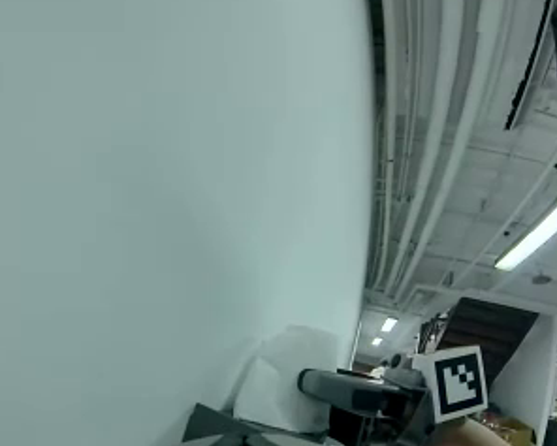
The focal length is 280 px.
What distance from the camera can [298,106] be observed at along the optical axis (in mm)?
330

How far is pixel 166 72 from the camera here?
132mm

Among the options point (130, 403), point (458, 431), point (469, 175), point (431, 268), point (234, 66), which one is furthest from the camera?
point (431, 268)

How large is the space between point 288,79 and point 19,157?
27.2 cm

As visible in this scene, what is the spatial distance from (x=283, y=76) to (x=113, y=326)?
0.880 ft

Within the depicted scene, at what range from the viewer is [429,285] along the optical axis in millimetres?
3728

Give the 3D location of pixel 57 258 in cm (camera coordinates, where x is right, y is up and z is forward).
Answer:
(-7.8, -0.9, 8.3)

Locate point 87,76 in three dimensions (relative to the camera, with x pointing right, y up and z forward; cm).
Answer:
(-6.7, 5.9, 9.2)

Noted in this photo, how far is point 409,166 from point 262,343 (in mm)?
1980

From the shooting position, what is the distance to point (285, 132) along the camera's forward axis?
0.297 meters

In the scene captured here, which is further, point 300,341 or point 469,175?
point 469,175

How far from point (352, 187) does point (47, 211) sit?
0.897m

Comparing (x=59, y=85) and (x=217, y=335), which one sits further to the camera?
(x=217, y=335)

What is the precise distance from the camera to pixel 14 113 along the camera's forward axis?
6.7cm

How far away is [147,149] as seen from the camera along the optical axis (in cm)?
12.5

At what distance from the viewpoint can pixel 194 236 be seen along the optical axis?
0.540 ft

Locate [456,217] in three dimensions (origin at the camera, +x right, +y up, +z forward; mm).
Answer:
(1728, 122, 2670)

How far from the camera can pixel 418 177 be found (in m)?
1.874

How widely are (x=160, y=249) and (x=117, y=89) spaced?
0.251 feet

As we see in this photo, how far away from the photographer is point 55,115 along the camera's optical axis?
0.267 ft

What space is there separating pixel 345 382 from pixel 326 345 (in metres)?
0.047

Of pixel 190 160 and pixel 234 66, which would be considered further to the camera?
pixel 234 66

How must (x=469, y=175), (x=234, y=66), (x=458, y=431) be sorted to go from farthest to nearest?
(x=469, y=175) → (x=458, y=431) → (x=234, y=66)
